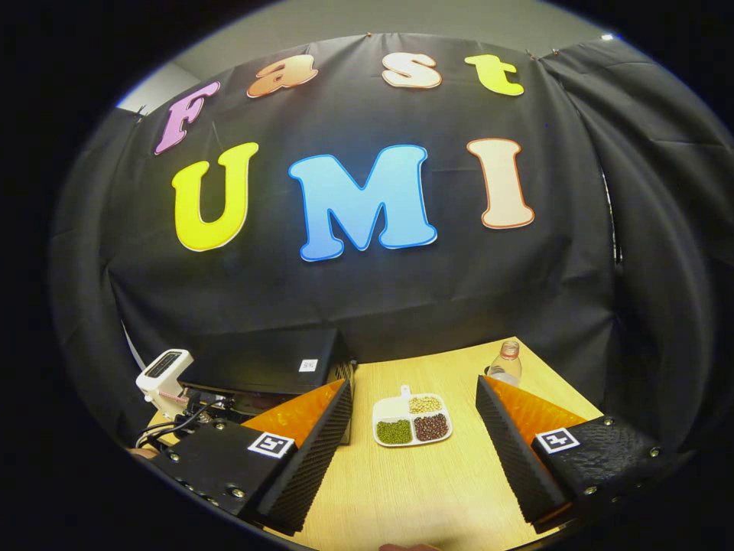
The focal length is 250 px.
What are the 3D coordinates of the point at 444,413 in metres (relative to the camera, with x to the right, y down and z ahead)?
(0.142, 0.313, 0.397)

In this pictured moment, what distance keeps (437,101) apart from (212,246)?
2.384ft

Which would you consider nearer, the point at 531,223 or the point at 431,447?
the point at 431,447

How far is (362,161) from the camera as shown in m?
0.512

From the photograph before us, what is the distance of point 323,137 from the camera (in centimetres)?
49.8

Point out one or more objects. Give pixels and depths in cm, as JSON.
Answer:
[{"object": "oven", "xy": [261, 360], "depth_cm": 41.8}, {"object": "plastic bottle", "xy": [505, 366], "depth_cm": 30.4}]

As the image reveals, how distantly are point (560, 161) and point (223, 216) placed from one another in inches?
37.12

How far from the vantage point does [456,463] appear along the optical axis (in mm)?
274

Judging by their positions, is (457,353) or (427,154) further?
(457,353)

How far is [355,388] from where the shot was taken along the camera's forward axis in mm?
552

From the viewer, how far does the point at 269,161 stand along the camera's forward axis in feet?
1.677

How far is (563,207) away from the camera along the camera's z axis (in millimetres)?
500

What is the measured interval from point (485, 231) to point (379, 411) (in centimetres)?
53.1

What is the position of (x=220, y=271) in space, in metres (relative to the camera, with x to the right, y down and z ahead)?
(-0.402, -0.015, 0.580)

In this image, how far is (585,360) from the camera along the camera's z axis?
553 millimetres

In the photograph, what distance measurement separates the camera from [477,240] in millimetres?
548

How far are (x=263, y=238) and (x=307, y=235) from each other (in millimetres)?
117

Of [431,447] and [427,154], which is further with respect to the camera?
[427,154]
